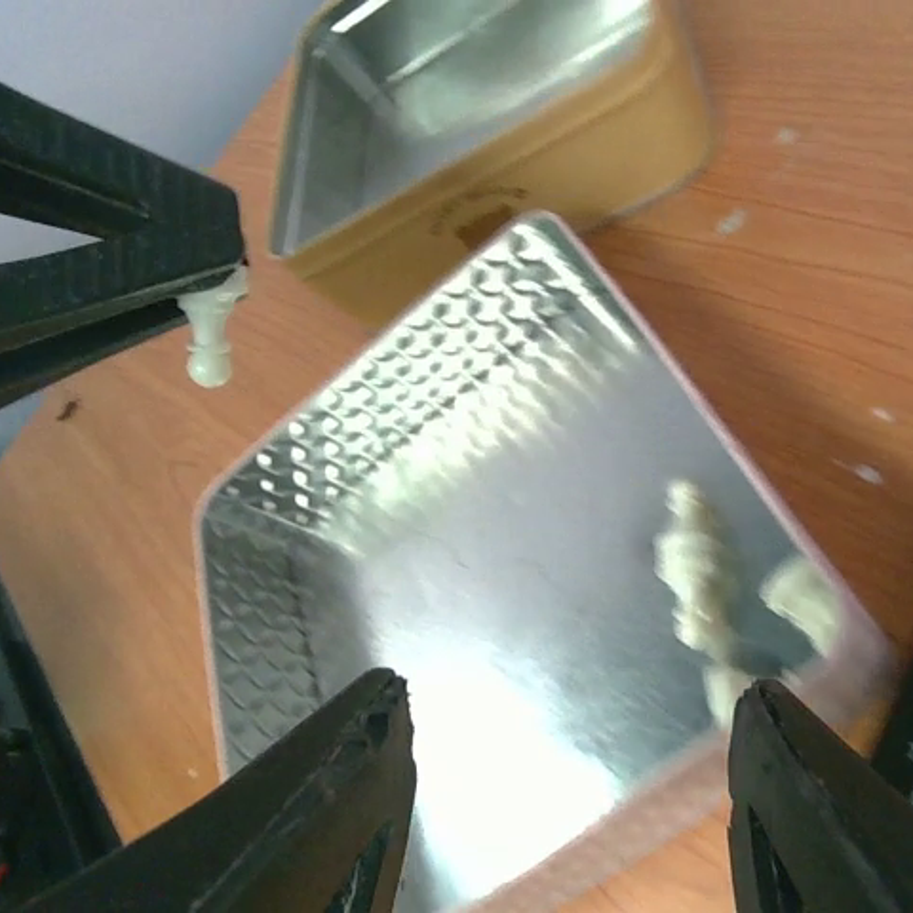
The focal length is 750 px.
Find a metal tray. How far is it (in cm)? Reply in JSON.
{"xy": [447, 522], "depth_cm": 27.1}
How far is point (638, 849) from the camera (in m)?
0.192
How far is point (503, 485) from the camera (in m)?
0.265
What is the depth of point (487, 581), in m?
0.251
